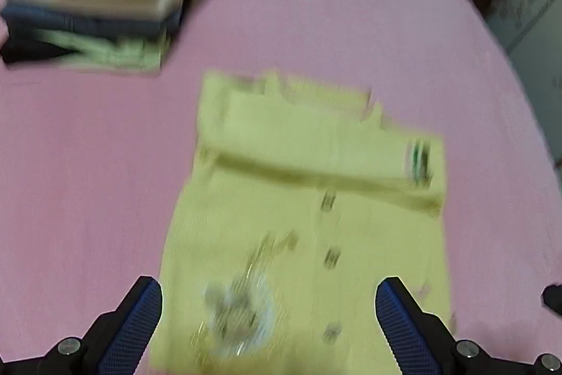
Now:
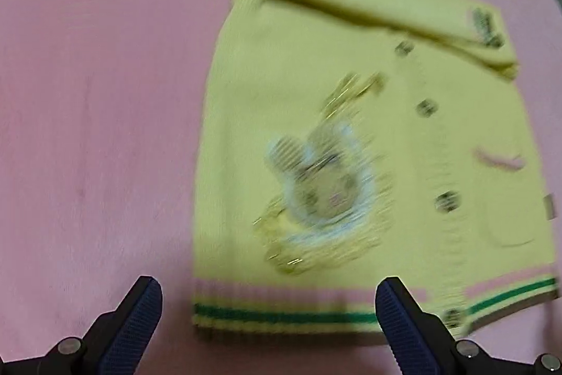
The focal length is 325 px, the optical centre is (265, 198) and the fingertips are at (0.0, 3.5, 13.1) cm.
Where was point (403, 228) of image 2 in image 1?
[291, 352]
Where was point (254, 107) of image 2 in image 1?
[195, 261]
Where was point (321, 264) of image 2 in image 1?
[228, 370]
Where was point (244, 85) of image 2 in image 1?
[191, 244]
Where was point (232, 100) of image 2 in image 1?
[180, 255]
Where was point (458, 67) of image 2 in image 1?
[379, 210]
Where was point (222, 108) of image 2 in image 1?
[173, 261]
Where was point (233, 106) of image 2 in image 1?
[181, 260]
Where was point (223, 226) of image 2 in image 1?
[167, 340]
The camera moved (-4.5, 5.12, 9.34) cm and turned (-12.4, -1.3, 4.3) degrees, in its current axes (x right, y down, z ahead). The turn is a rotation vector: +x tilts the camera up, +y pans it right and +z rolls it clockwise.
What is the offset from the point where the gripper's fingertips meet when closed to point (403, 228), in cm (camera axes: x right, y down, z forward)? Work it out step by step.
Same point in image 1: (291, 352)
Lens distortion: large, but it has little effect on this depth
With the camera's turn undone = (291, 352) rotated by (12.4, 1.3, -4.3) degrees = (304, 271)
Parallax in x = 304 - 403 = -99 px
Pixels from centre = 304 - 265 = 39 px
Depth = (focal length * move right - pixels from centre * move ahead) / parallax = (325 * (-4.5) - 39 * 9.34) / (-99) = (-1462.5 - 364.26) / (-99) = -1826.76 / (-99) = 18.5 cm
Right of the camera: about 8.4 cm
Down from the camera: about 1.8 cm
From the fingertips = (right, down, depth) - fingertips = (8.4, 1.8, 18.5) - (0.0, 3.5, 13.1) = (8.4, -1.7, 5.4) cm
Between the fingers? no
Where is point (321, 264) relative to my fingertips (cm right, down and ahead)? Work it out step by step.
Same point in image 1: (228, 370)
Lens distortion: too large to triangulate
Estimated depth: about 16.5 cm
Right of the camera = (x - centre x) * depth / focal length = (321 - 265) * 16.5 / 325 = 2.8 cm
Down from the camera = (y - centre y) * depth / focal length = (264 - 198) * 16.5 / 325 = 3.4 cm
From the fingertips = (right, down, depth) - fingertips = (2.8, 3.4, 16.5) - (0.0, 3.5, 13.1) = (2.8, -0.1, 3.4) cm
Between the fingers? no
